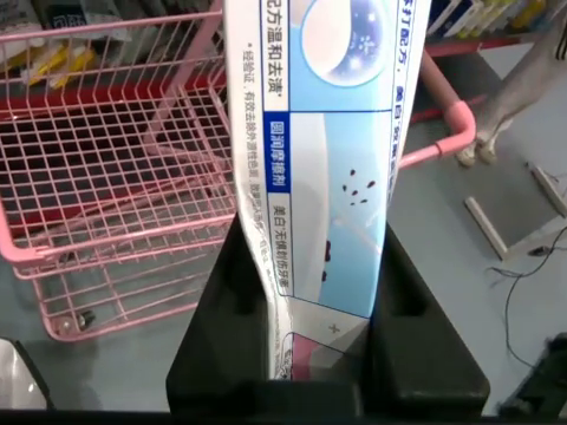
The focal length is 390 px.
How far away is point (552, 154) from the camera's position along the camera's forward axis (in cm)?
218.7

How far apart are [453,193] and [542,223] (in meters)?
0.55

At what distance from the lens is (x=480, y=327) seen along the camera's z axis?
1.51 metres

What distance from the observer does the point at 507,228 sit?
1.79m

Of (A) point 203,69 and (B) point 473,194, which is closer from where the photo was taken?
(A) point 203,69

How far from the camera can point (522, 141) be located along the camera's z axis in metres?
2.13

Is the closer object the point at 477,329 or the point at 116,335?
the point at 116,335

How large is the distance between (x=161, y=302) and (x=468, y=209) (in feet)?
4.47

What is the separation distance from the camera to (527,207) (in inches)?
75.00

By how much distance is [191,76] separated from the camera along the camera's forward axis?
2.631 feet

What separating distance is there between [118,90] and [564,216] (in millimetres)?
2134

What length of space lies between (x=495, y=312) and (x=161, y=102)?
1488mm

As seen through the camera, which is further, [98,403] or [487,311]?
[487,311]

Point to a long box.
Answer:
[327,142]

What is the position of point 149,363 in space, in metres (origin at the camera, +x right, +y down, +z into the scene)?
(-0.371, 0.418, 1.064)

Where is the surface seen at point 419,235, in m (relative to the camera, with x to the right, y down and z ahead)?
(0.553, 0.092, 1.572)

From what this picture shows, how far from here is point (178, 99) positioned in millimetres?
833

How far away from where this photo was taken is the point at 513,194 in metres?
1.91
